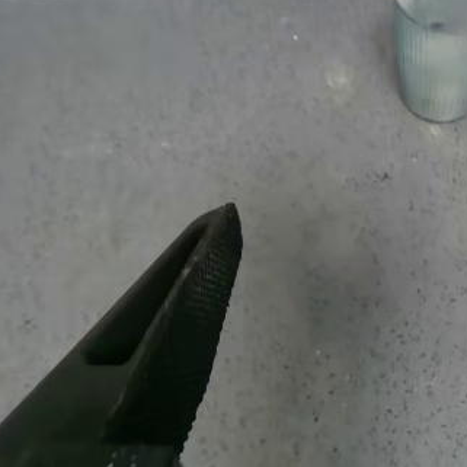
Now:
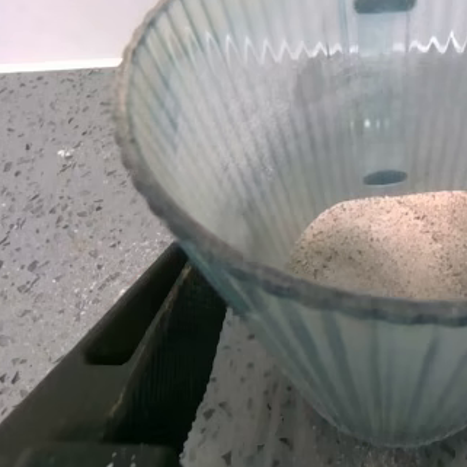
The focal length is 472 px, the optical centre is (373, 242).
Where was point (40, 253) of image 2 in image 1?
[291, 62]
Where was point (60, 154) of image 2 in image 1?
[284, 19]
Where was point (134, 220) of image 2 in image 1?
[327, 48]
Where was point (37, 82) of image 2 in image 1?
out of view
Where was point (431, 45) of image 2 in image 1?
out of view
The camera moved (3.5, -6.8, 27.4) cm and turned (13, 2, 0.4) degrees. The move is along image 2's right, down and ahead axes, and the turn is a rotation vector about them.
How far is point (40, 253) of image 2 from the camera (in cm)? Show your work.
Same point in image 1: (291, 62)
Lens distortion: too large to triangulate
Depth by eye ≈ 17.6 cm
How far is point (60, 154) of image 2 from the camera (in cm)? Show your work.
Same point in image 1: (284, 19)
Lens distortion: small
Without the rotation = (284, 19) rotated by (-13, -2, -0.4) degrees = (273, 139)
Parallax in x = 273 - 60 = 213 px
Pixels from centre = 273 - 373 = -100 px
Depth = (focal length * move right - pixels from centre * move ahead) / parallax = (472 * 3.5 - (-100) * 27.4) / 213 = (1652 - (-2740)) / 213 = 4392 / 213 = 20.6 cm
